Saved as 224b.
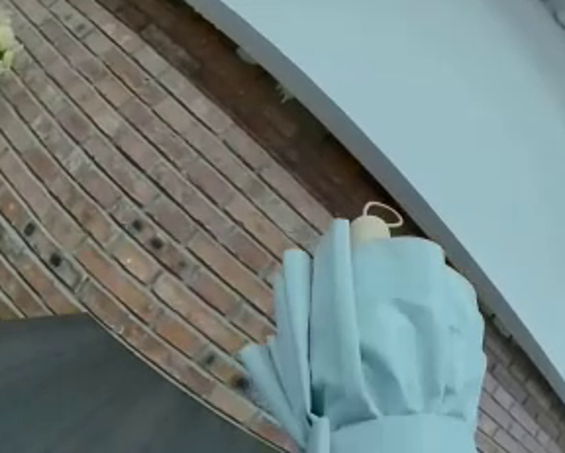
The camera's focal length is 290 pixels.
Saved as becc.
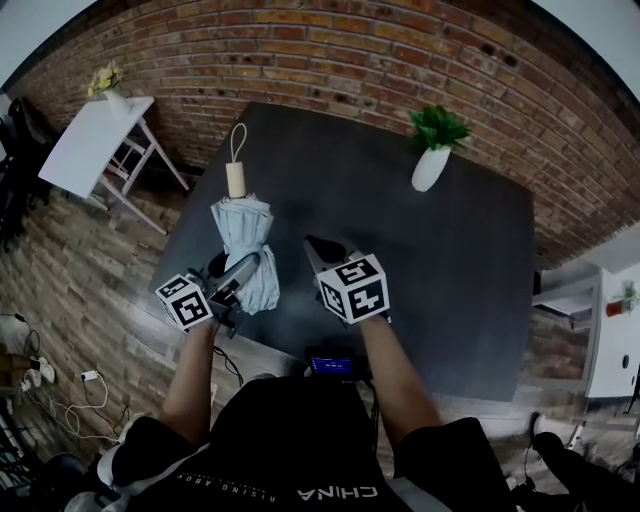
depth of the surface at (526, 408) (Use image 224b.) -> Roughly 67.2 centimetres.
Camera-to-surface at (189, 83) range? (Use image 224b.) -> Its depth is about 80.3 centimetres.
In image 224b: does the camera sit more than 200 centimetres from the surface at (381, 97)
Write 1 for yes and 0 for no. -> 0
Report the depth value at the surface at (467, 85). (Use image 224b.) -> The surface at (467, 85) sits about 75.3 centimetres away.
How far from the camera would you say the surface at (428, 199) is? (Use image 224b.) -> Approximately 65.2 centimetres.
